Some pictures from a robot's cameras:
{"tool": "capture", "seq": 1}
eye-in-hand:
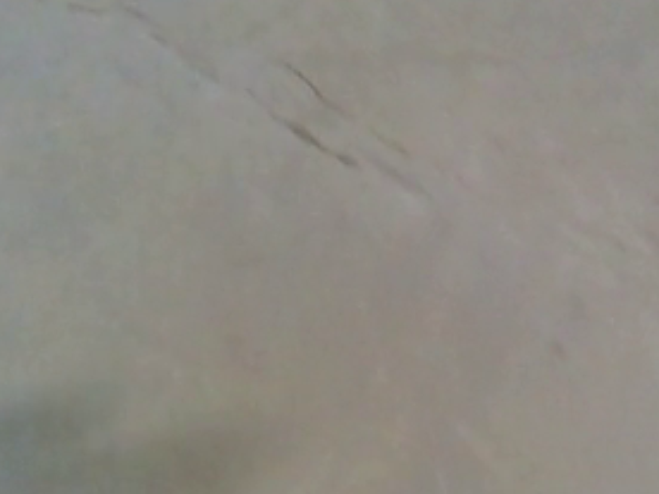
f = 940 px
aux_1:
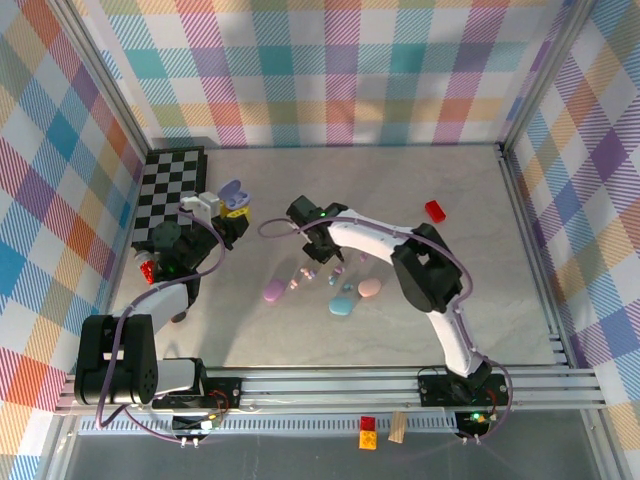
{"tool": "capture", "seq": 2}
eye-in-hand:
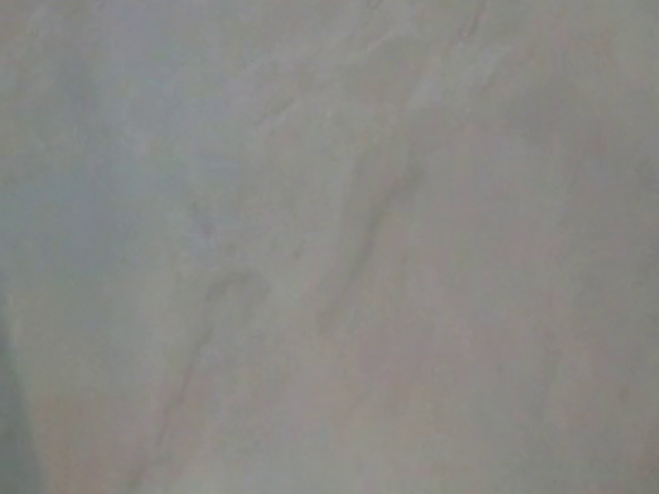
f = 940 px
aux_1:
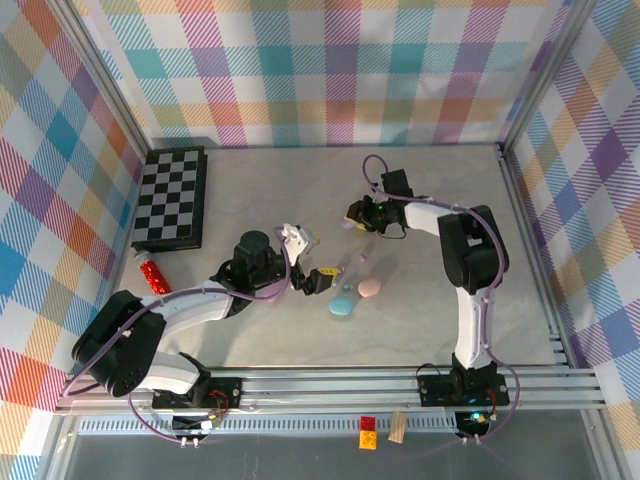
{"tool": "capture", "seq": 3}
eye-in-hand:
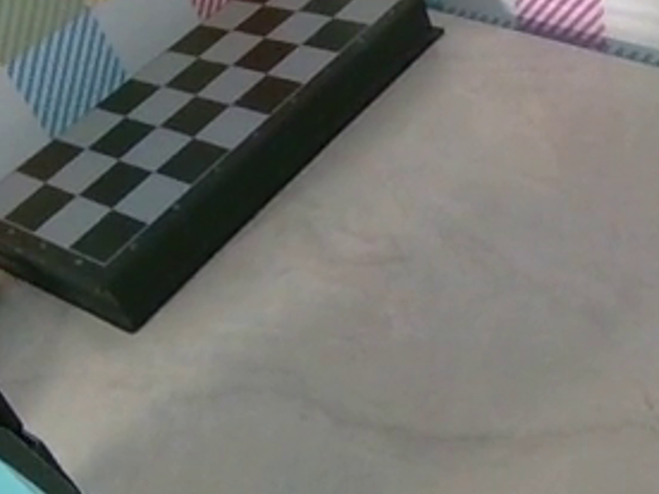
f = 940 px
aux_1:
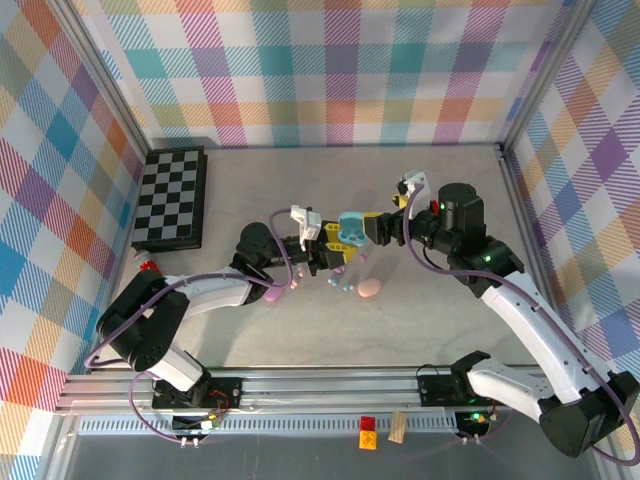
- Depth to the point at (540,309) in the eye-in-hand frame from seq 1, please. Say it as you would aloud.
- eleven centimetres
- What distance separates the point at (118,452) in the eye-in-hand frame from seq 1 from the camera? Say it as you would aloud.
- eleven centimetres
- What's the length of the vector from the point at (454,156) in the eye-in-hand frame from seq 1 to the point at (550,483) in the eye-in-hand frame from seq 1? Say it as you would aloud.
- four centimetres
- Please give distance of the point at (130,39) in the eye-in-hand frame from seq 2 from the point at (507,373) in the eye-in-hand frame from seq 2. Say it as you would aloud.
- twelve centimetres
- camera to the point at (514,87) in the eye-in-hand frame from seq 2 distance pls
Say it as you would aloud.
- twelve centimetres
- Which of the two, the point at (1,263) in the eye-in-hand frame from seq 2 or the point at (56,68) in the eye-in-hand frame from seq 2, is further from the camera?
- the point at (1,263) in the eye-in-hand frame from seq 2
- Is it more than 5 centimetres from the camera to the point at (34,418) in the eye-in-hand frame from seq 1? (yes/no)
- yes
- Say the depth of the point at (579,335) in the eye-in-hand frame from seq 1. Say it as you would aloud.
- eleven centimetres
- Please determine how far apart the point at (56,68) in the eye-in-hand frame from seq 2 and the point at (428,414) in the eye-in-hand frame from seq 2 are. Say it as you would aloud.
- fifteen centimetres
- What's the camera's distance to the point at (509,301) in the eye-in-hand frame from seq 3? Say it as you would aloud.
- fifty-four centimetres
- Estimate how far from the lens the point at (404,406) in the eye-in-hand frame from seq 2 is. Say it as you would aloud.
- fourteen centimetres
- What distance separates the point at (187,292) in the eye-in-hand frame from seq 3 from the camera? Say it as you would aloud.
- sixty-four centimetres
